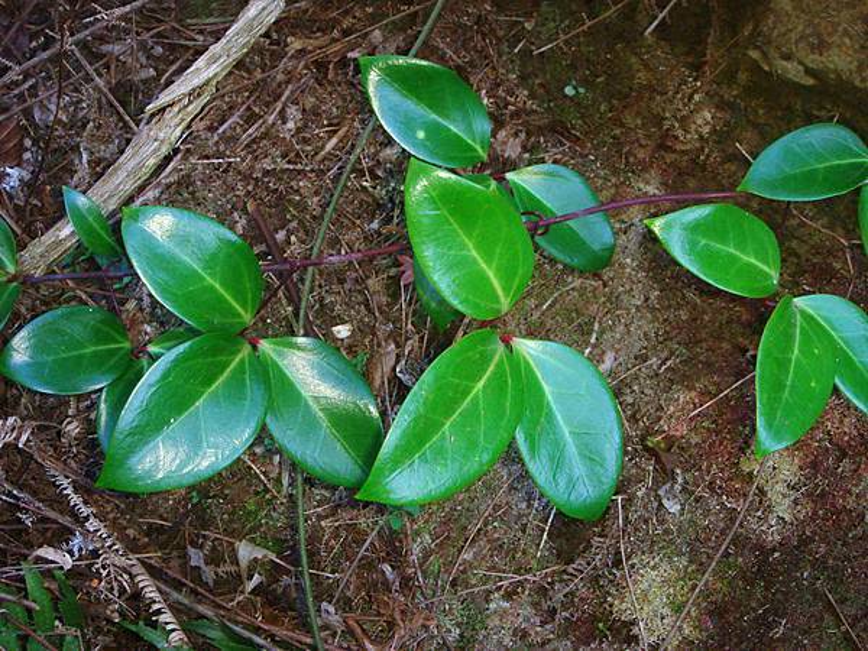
Give the 3D distance separating the reddish-brown vine stem at x=400, y=243 and the dead twig at x=627, y=575.
A) 6.5 in
B) 4.4 in
A) 6.5 in
Give the 3D distance separating the surface at x=7, y=60 and the glossy green leaf at x=569, y=428.
A) 10.7 in
B) 6.2 in
A) 10.7 in
Give the 3D distance separating the surface at x=588, y=384 and the surface at x=20, y=550.
A) 9.1 in
B) 14.0 in
C) 21.7 in
A) 9.1 in
Please report the distance between the lens and the glossy green leaf at x=569, y=428.
A) 29.7 in
B) 19.0 in
C) 46.4 in
D) 12.2 in
B) 19.0 in
For this image, determine the depth of the dead twig at x=627, y=575.
A) 21.0 in
B) 30.3 in
A) 21.0 in
The reddish-brown vine stem at x=400, y=243 is how far from the camera?
A) 9.8 in
B) 21.0 in
B) 21.0 in
What's the camera's distance to the surface at x=588, y=384?
A) 19.1 in
B) 12.2 in
A) 19.1 in
